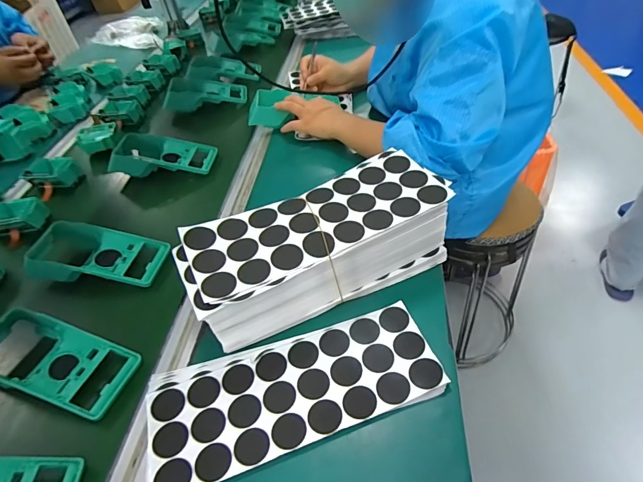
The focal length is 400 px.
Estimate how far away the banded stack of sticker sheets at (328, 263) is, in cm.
48.9
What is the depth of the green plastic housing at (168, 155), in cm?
74.3
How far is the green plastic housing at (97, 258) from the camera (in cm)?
56.5
